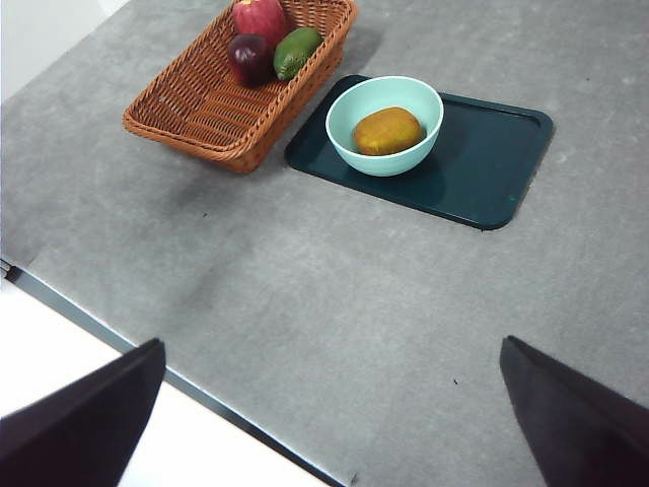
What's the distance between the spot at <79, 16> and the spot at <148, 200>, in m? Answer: Roughly 0.473 metres in a straight line.
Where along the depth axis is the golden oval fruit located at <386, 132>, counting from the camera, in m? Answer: It's 0.467 metres away.
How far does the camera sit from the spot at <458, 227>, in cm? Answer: Looks like 44.6 centimetres.
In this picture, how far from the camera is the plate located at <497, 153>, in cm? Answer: Its depth is about 48.2 centimetres.
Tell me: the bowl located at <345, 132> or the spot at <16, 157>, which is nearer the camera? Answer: The nearer one is the bowl located at <345, 132>.
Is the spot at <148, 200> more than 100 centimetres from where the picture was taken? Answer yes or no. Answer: No.
